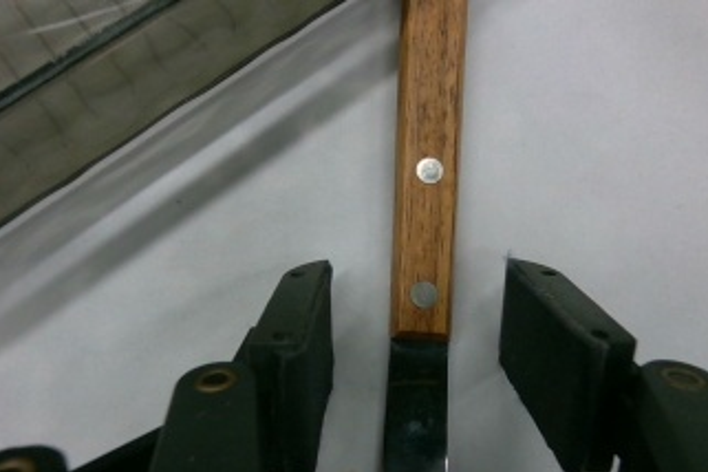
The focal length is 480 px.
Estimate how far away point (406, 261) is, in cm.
10.4
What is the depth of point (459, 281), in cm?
11.3
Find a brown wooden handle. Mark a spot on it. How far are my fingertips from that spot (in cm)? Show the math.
Where the fingertips would meet: pixel (419, 296), depth ~ 11.4 cm
Brown wooden handle: pixel (428, 215), depth ~ 10.5 cm
Ahead = object depth - fingertip depth = 10.5 - 11.4 = -0.9 cm
Right of the fingertips ~ 0.1 cm
Down from the fingertips ~ -1.8 cm
Straight-line distance = sqrt(ahead**2 + right**2 + down**2) = sqrt((-0.9)**2 + 0.1**2 + (-1.8)**2) = 2.0 cm
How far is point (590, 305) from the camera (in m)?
0.076
